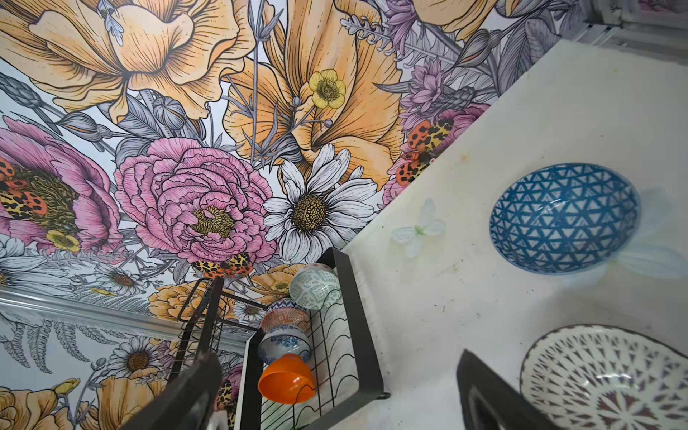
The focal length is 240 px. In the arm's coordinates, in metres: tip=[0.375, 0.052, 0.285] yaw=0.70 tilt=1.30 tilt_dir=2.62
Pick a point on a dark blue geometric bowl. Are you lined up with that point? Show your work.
Dark blue geometric bowl: at (564, 218)
Spot straight below the gripper: (551, 403)
Error right in the image ≈ 0.082 m
Error up in the image ≈ 0.165 m
Image right, in the arm's axes = (cos(yaw), sin(yaw)) = (cos(0.70), sin(0.70)) = (0.765, 0.644)
Image up, in the arm's axes = (-sin(yaw), cos(yaw)) = (-0.644, 0.765)
Move = error right * image right + error up * image up = 0.082 * (0.765, 0.644) + 0.165 * (-0.644, 0.765) = (-0.044, 0.179) m
Goal = tip + move = (0.375, 0.052) + (-0.044, 0.179) = (0.331, 0.231) m
Distance to move = sqrt((-0.044)^2 + 0.179^2) = 0.184 m
Lined up (within 0.02 m)? 0.184 >= 0.02, so no
